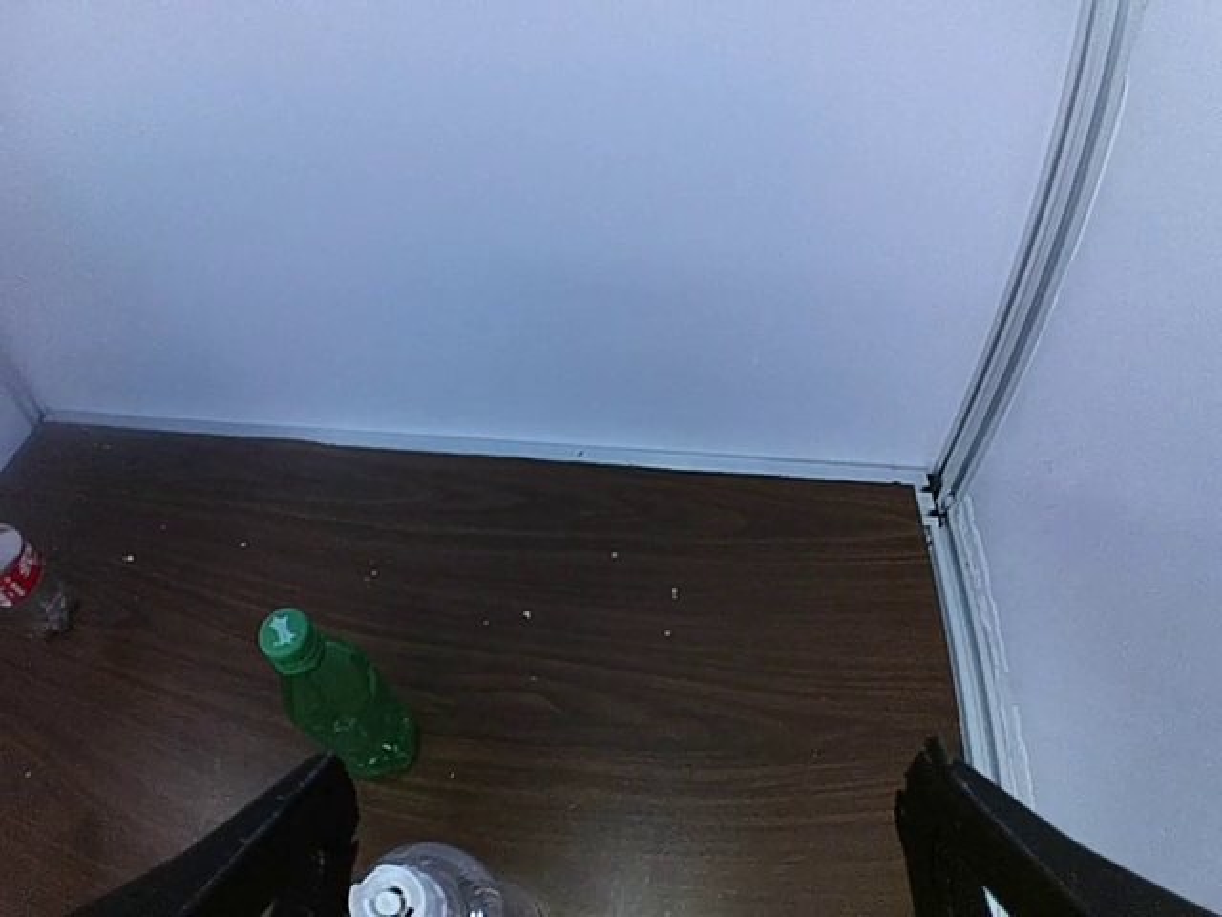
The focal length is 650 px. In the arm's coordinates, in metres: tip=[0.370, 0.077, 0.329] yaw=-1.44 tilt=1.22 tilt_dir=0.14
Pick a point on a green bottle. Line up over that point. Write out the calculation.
Green bottle: at (337, 698)
Spot straight below the gripper: below the image
Error right in the image ≈ -0.160 m
Error up in the image ≈ 0.105 m
Image right, in the arm's axes = (cos(yaw), sin(yaw)) = (cos(-1.44), sin(-1.44)) = (0.130, -0.991)
Image up, in the arm's axes = (-sin(yaw), cos(yaw)) = (0.991, 0.130)
Move = error right * image right + error up * image up = -0.160 * (0.130, -0.991) + 0.105 * (0.991, 0.130) = (0.083, 0.172) m
Target = tip + move = (0.370, 0.077) + (0.083, 0.172) = (0.453, 0.249) m
Distance to move = sqrt(0.083^2 + 0.172^2) = 0.191 m
Lined up before moving (within 0.02 m)? 0.191 >= 0.02, so no
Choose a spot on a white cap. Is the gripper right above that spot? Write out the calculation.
White cap: at (392, 889)
Spot straight below the gripper: below the image
Error right in the image ≈ -0.089 m
Error up in the image ≈ 0.000 m
Image right, in the arm's axes = (cos(yaw), sin(yaw)) = (cos(-1.44), sin(-1.44)) = (0.130, -0.991)
Image up, in the arm's axes = (-sin(yaw), cos(yaw)) = (0.991, 0.130)
Move = error right * image right + error up * image up = -0.089 * (0.130, -0.991) + 0.000 * (0.991, 0.130) = (-0.012, 0.088) m
Target = tip + move = (0.370, 0.077) + (-0.012, 0.088) = (0.358, 0.165) m
Distance to move = sqrt((-0.012)^2 + 0.088^2) = 0.089 m
Lined up (within 0.02 m)? 0.089 >= 0.02, so no
